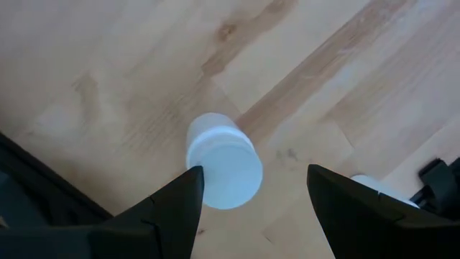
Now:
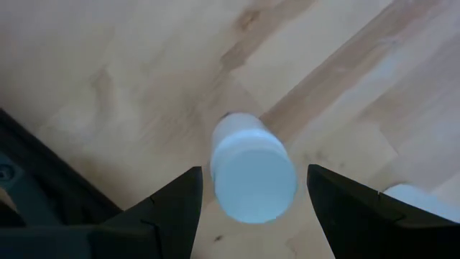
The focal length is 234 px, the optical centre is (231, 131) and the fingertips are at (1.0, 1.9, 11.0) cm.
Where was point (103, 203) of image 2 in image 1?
[89, 205]
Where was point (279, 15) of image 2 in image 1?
[255, 28]
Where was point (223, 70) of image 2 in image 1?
[204, 76]
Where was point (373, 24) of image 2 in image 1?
[334, 38]
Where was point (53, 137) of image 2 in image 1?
[33, 142]
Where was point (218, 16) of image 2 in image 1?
[198, 27]
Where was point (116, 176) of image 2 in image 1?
[100, 179]
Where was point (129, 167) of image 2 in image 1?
[114, 169]
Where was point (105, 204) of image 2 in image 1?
[92, 207]
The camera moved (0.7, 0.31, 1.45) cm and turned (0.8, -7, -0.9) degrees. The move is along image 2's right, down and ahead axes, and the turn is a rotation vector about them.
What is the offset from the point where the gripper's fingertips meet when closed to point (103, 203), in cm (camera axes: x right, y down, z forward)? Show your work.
Match in image 1: (89, 205)
Lens distortion: small
With the camera's turn undone = (89, 205) rotated by (-0.8, 7, 0.9) degrees = (124, 202)
Disparity in x = 124 − 103 = 21 px
Pixels from centre = 124 − 231 = -107 px
Depth = (focal length × move right − pixels from centre × move ahead) / disparity = (234 × 0.7 − (-107) × 1.45) / 21 = (163.8 − (-155.15)) / 21 = 318.95 / 21 = 15.2 cm
Right of the camera = (x − centre x) × depth / focal length = (103 − 231) × 15.2 / 234 = -8.3 cm
Down from the camera = (y − centre y) × depth / focal length = (203 − 131) × 15.2 / 234 = 4.7 cm
From the fingertips = (right, down, depth) − fingertips = (-8.3, 4.7, 15.2) − (1.0, 1.9, 11.0) = (-9.3, 2.8, 4.2) cm
Between the fingers? no
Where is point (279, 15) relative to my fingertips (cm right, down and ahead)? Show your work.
Match in image 1: (255, 28)
Lens distortion: small
With the camera's turn undone = (255, 28) rotated by (-0.8, 7, 0.9) degrees = (286, 30)
Disparity in y = 30 − 15 = 15 px
Pixels from centre = 30 − 131 = -101 px
Depth = (focal length × move down − pixels from centre × move ahead) / disparity = (234 × 0.31 − (-101) × 1.45) / 15 = (72.54 − (-146.45)) / 15 = 218.99 / 15 = 14.6 cm
Right of the camera = (x − centre x) × depth / focal length = (279 − 231) × 14.6 / 234 = 3.0 cm
Down from the camera = (y − centre y) × depth / focal length = (15 − 131) × 14.6 / 234 = -7.2 cm
From the fingertips = (right, down, depth) − fingertips = (3.0, -7.2, 14.6) − (1.0, 1.9, 11.0) = (2.0, -9.1, 3.6) cm
Between the fingers? no
